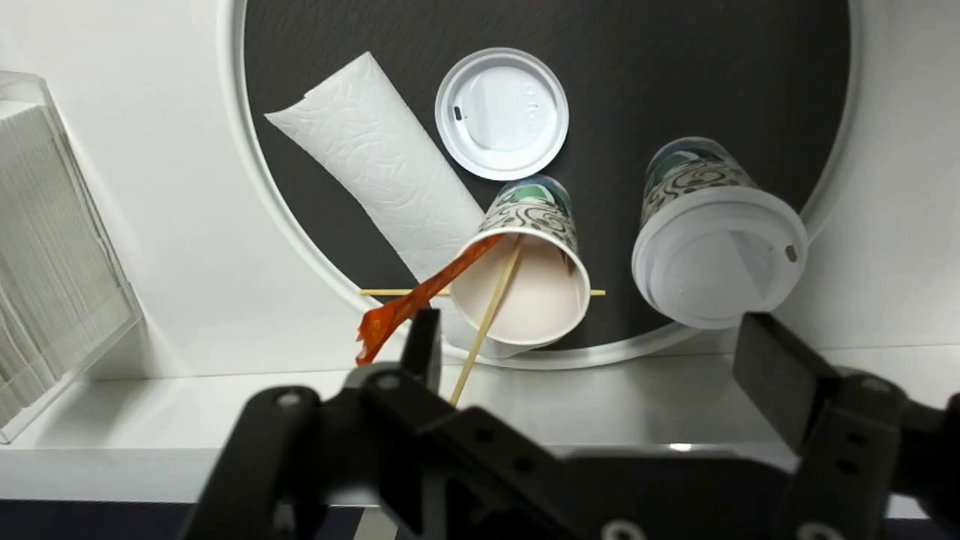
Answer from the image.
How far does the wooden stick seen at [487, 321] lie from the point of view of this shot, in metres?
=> It's about 0.359 metres away.
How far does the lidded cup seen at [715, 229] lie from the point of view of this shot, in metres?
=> It's about 0.281 metres away.
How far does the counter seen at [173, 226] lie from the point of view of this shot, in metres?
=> It's about 0.506 metres away.
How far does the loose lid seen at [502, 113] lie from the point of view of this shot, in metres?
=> It's about 0.388 metres away.
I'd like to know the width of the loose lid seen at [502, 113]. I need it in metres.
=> Approximately 0.092 metres.
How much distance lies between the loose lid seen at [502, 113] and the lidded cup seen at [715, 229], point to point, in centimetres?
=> That's roughly 17.6 centimetres.
